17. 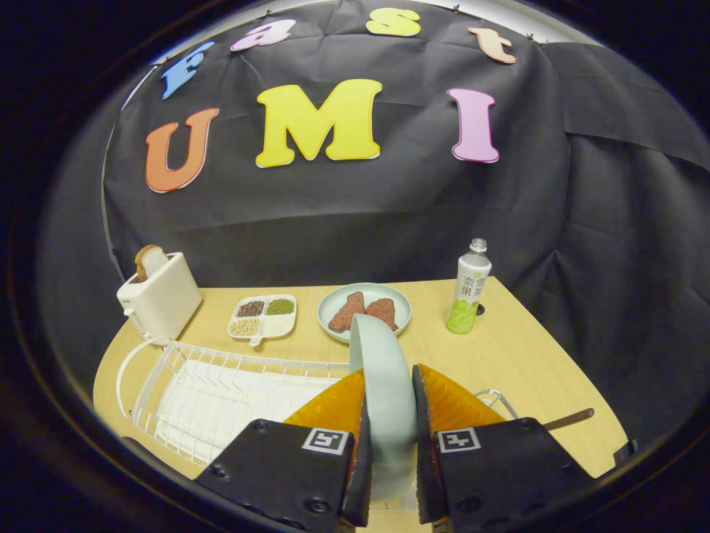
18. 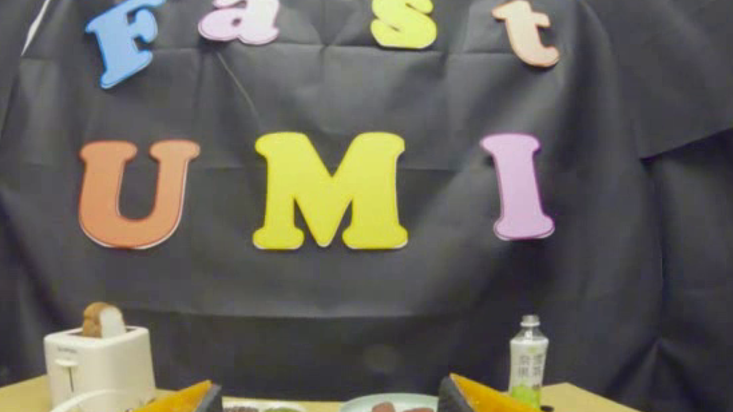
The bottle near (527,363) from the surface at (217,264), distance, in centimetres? ~68.7 cm
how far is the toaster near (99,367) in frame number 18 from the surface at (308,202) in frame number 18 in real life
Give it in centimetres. ~62.6 cm
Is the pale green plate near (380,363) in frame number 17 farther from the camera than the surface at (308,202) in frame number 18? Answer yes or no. no
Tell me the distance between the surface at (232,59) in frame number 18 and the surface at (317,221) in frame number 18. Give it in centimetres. ~54.6 cm
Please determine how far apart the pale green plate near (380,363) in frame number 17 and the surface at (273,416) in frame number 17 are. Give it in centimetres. ~29.4 cm
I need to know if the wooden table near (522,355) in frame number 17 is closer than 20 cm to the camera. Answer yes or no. no
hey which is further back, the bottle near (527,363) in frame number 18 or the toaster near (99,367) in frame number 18 the bottle
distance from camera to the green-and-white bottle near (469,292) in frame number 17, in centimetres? ~39.3 cm
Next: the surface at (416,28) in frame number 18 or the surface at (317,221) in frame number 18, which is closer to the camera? the surface at (317,221) in frame number 18
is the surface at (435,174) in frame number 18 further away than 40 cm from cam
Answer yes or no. yes
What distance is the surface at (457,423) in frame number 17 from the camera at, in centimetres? ~6.9 cm
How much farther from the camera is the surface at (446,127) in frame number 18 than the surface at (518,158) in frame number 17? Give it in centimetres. 51.2 cm
